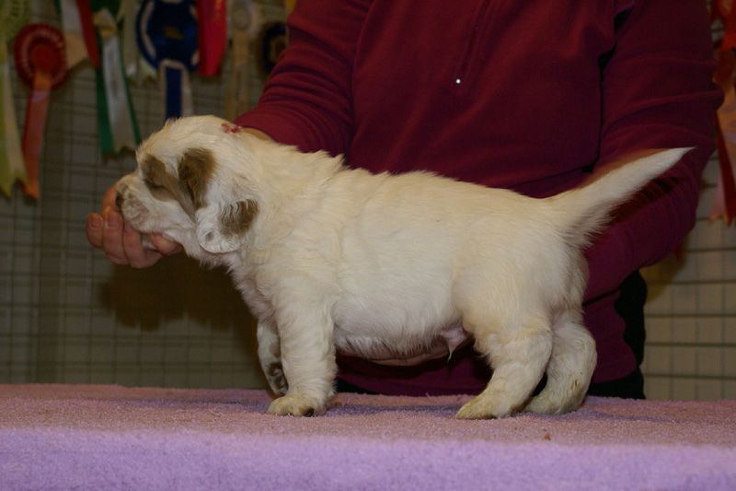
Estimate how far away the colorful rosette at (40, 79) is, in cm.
216.0
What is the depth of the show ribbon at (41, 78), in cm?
216.0
